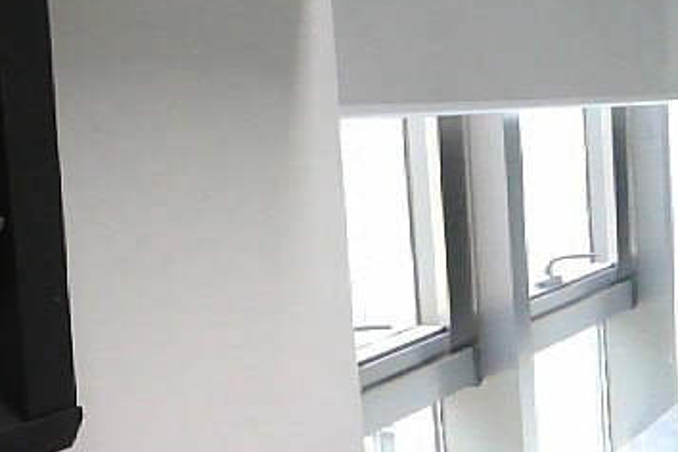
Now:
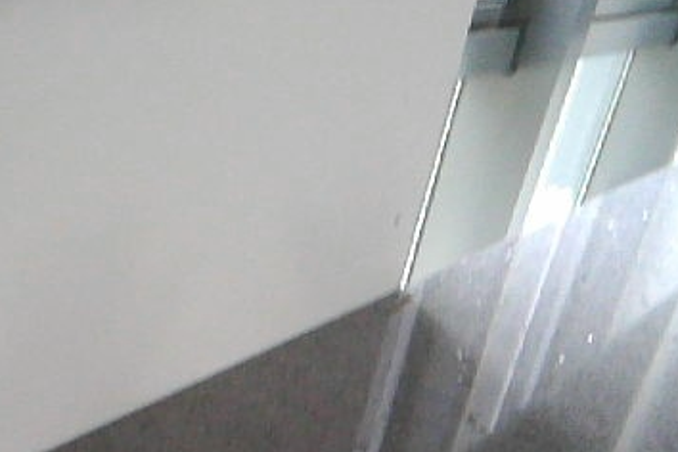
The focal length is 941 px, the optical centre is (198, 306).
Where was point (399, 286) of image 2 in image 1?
out of view
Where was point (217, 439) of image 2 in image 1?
out of view
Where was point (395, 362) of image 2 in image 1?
out of view
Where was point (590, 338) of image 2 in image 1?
out of view
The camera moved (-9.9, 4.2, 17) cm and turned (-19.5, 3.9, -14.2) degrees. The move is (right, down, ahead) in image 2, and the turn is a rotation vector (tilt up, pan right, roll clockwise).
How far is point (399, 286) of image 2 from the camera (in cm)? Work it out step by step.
Match in image 1: out of view, so can't triangulate
Depth ~ 77.3 cm
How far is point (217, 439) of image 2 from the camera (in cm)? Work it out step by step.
Match in image 1: out of view, so can't triangulate
Depth ~ 54.7 cm
